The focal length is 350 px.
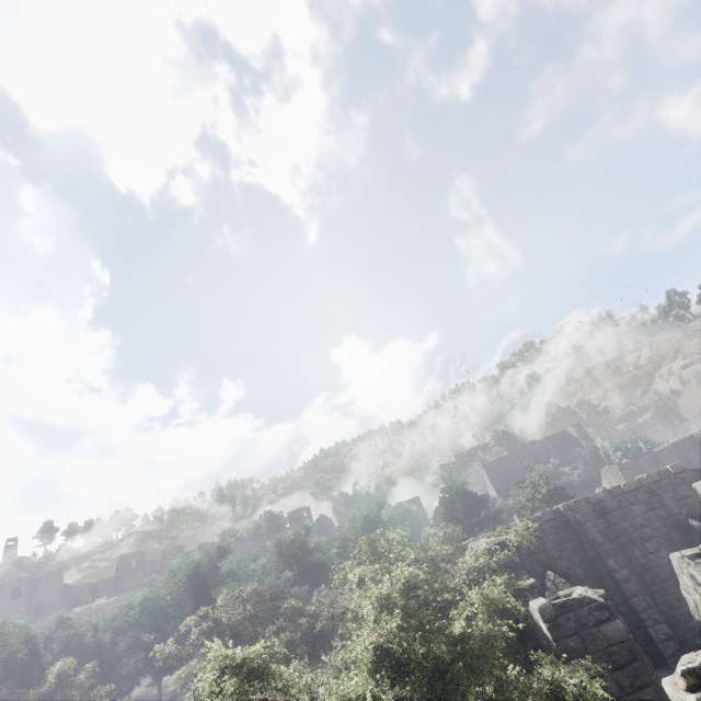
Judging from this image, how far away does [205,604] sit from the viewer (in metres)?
32.0

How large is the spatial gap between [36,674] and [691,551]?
37.5m

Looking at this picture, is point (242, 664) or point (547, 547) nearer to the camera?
point (242, 664)

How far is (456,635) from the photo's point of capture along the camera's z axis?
5.95m

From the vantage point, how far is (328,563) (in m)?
40.9

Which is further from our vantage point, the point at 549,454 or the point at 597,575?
the point at 549,454

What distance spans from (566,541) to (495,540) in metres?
5.86

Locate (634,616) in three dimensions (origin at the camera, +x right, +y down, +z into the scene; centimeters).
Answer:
(1143, 1068, 1409)

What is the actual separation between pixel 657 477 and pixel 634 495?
4.73 ft

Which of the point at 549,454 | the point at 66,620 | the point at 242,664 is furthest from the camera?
the point at 549,454

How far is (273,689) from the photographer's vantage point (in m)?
5.33

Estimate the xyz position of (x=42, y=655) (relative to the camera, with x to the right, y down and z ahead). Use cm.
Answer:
(-2103, 2081, 2391)

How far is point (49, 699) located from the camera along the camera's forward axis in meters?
20.7

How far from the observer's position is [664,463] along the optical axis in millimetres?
39375

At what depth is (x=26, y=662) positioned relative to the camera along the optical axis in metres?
24.4

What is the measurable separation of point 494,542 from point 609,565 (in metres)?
6.75

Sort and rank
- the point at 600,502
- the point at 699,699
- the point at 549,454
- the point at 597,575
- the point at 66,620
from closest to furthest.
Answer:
the point at 699,699 → the point at 597,575 → the point at 600,502 → the point at 66,620 → the point at 549,454

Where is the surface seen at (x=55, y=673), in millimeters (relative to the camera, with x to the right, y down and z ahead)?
(-17396, 19010, 20656)

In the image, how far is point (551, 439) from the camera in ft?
232

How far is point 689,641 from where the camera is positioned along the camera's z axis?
13.7 meters

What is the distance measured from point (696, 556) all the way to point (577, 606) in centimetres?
624

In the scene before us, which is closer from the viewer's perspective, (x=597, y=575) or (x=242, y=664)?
(x=242, y=664)

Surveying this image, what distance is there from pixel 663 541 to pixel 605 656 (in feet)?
41.7
